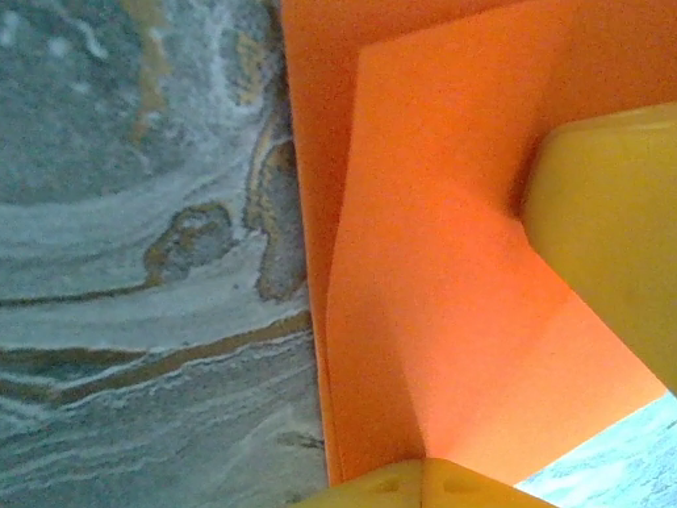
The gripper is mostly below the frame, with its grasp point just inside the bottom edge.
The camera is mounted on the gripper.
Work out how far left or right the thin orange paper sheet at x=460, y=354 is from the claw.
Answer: right 7 millimeters
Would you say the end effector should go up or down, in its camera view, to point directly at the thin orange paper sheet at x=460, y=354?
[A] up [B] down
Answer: A
